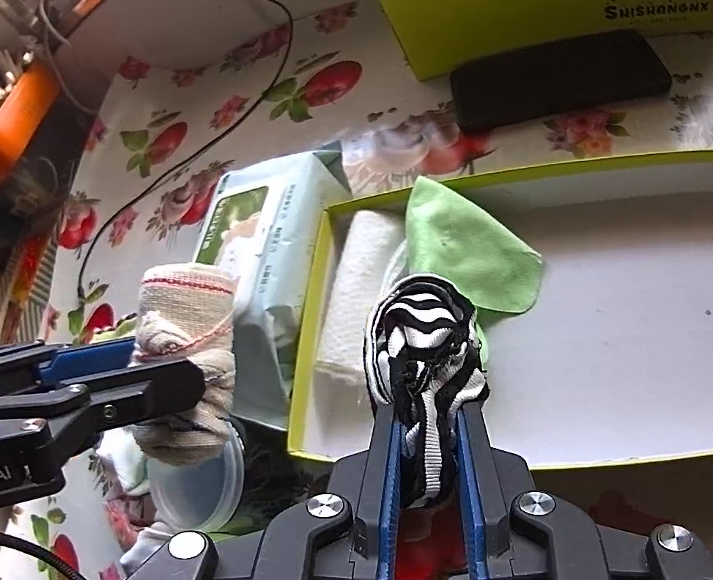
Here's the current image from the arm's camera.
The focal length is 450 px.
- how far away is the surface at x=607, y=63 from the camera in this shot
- The range from the camera to the surface at x=607, y=63 is 0.262 meters.
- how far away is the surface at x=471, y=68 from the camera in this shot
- The range from the camera to the surface at x=471, y=68 is 0.321 meters.
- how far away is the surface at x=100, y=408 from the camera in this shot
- The range from the camera to the surface at x=100, y=408 is 0.123 meters.
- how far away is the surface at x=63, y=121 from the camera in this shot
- The range from the camera to the surface at x=63, y=121 is 0.620 meters.
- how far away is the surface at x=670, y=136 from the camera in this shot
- The range from the camera to the surface at x=670, y=136 is 0.228 meters.
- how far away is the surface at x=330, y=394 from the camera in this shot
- The range from the camera to the surface at x=330, y=394 is 0.245 meters.
